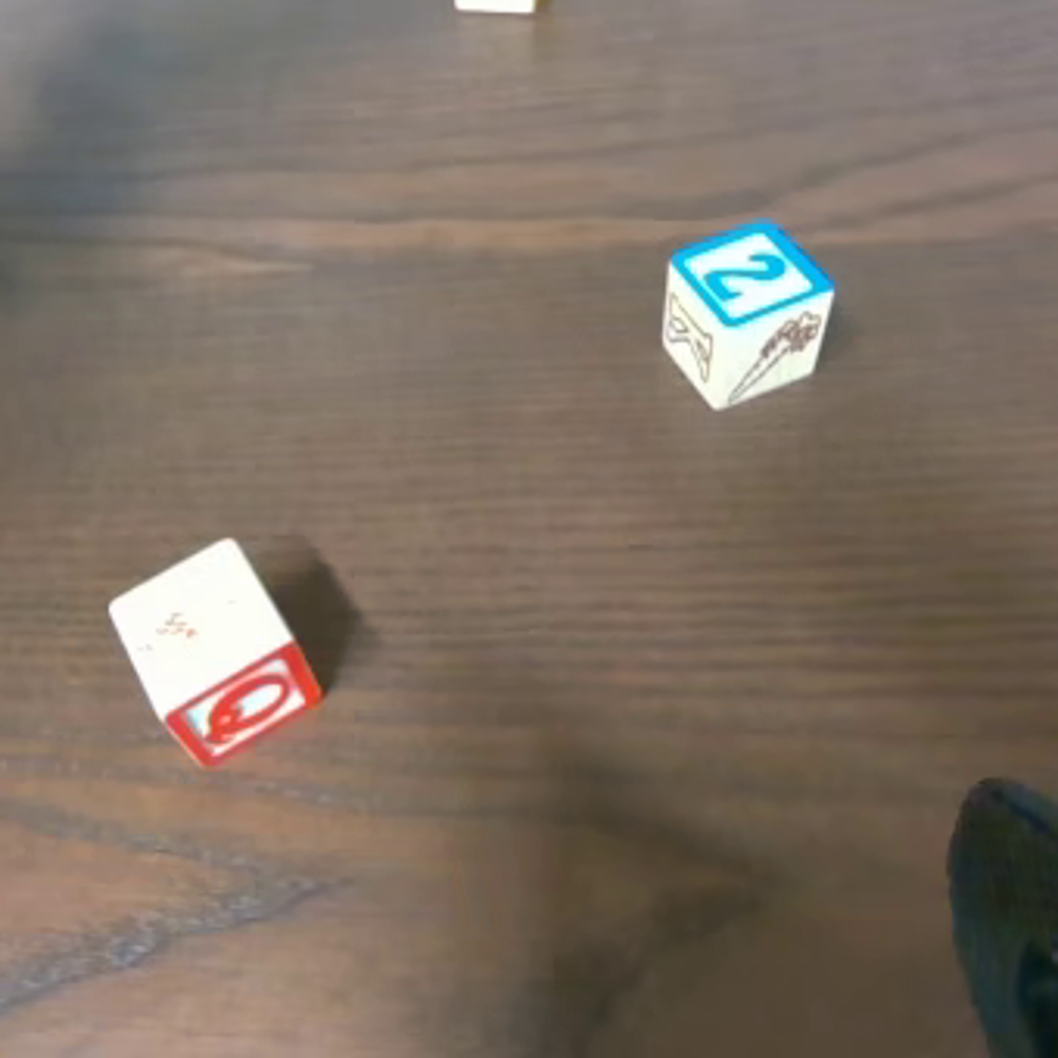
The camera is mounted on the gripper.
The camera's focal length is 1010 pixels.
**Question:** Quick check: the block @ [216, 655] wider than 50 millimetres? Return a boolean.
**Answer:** False

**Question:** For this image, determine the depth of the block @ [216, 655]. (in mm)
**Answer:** The distance between the camera and the block @ [216, 655] comes out to 204 millimetres.

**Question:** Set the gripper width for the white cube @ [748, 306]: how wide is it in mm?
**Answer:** To grasp the white cube @ [748, 306], the gripper must open about 44 millimetres.

